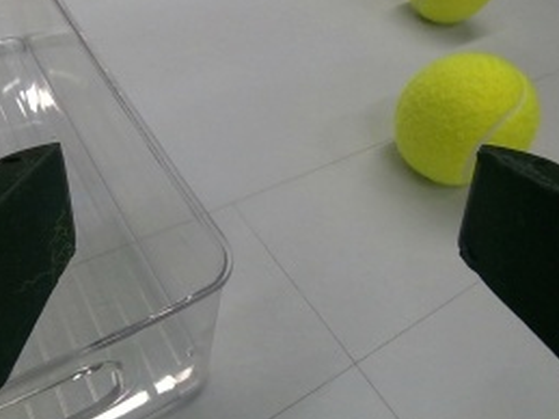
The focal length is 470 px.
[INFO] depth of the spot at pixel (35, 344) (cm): 16.4
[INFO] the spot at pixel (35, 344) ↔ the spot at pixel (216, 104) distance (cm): 16.4
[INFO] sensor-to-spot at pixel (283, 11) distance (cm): 36.0
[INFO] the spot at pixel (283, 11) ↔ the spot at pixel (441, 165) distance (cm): 19.6
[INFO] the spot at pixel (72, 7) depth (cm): 32.0
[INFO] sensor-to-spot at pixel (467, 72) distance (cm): 22.3
